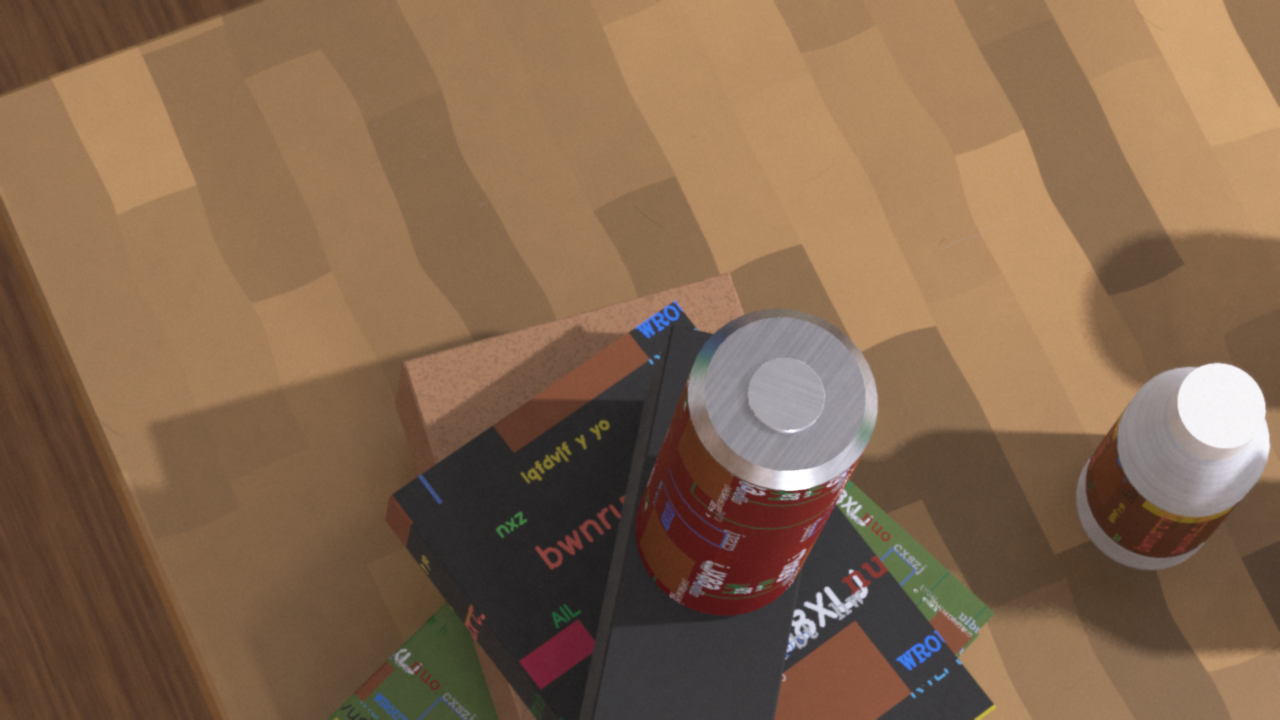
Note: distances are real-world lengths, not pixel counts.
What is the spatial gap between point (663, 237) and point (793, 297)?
0.171ft

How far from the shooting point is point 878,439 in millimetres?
1391

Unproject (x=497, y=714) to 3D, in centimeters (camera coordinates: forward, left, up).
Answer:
(130.9, 4.8, -12.0)

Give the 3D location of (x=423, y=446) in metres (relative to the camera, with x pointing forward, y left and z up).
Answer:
(1.308, 0.073, -0.029)

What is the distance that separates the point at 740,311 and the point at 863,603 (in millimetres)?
119

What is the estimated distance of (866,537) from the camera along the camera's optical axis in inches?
53.05

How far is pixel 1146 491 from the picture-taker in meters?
1.322

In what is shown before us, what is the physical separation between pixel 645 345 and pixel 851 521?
0.114m

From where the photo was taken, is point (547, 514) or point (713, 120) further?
point (713, 120)

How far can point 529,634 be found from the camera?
1247 mm

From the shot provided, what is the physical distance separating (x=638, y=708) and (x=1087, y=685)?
0.257 m

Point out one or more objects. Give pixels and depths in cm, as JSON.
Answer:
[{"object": "bottle", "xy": [1174, 465], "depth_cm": 130.8}]

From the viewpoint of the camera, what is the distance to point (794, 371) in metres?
1.063

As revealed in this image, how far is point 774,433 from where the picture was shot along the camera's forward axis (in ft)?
3.473

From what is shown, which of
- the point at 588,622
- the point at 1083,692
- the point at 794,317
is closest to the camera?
the point at 794,317

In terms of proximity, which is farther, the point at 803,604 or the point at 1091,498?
the point at 1091,498

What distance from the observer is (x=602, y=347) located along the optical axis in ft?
4.305

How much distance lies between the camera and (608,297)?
1397 mm
